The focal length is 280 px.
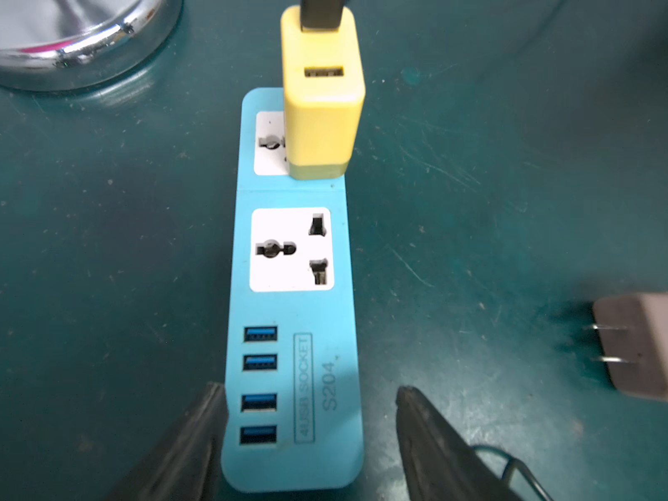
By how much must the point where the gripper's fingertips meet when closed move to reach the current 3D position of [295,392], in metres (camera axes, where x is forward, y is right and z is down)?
(-0.003, -0.006, -0.005)

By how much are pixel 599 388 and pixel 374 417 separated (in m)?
0.105

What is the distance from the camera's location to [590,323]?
0.147 meters

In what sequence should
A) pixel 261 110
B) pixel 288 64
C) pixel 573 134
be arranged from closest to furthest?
pixel 288 64 → pixel 261 110 → pixel 573 134

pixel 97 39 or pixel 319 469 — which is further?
pixel 97 39

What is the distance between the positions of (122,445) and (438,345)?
0.467 feet

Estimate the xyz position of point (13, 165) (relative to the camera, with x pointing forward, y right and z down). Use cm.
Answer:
(13.9, -17.6, -4.4)

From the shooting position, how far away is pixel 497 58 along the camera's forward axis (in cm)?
19.4

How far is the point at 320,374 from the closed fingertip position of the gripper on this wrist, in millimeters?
10

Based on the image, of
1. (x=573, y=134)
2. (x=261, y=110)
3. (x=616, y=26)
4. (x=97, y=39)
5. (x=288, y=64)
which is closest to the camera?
(x=288, y=64)

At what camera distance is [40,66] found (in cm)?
14.7

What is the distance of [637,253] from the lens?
0.161 metres

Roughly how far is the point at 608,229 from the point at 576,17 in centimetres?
15.7

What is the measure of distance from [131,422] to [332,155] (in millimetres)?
133

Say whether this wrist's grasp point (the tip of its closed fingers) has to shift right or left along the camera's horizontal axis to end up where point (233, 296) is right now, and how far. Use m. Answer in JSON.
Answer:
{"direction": "left", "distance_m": 0.030}

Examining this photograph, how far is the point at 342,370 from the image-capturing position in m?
0.096

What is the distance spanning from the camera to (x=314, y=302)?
0.101 metres

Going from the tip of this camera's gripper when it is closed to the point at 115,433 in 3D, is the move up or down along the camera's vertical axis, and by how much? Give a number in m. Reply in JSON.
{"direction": "down", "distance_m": 0.023}

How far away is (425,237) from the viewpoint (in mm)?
151

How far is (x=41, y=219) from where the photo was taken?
0.133 meters

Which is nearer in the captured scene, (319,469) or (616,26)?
(319,469)

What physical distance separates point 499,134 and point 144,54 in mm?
226

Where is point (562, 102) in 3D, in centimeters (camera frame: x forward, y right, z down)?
(18.8, 14.5, -8.8)

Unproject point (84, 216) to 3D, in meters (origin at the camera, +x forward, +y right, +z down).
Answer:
(0.136, -0.130, -0.016)

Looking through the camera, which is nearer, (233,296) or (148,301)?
(233,296)

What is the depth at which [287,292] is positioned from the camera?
0.333ft
